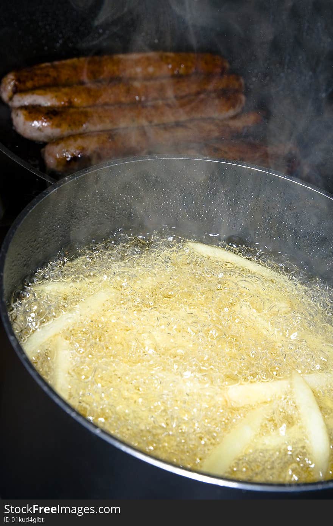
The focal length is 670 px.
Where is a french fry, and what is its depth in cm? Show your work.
Position in the image: (312, 425)
Edges: (296, 372), (324, 476)
Apparent span = √((324 - 296)² + (476 - 372)²) = 108 px
True span ≈ 5.0 cm
Distance from the camera = focal length × true span / apparent span = 670 × 5.0 / 108 = 31.0 cm
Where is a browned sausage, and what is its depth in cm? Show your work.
Position in the image: (125, 91)
Edges: (10, 102), (242, 82)
Apparent span = √((242 - 10)² + (102 - 82)²) = 233 px
True span ≈ 16.6 cm
Distance from the camera = focal length × true span / apparent span = 670 × 16.6 / 233 = 47.7 cm
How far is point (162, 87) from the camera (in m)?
0.487
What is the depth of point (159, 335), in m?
0.342
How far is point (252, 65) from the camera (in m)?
0.501
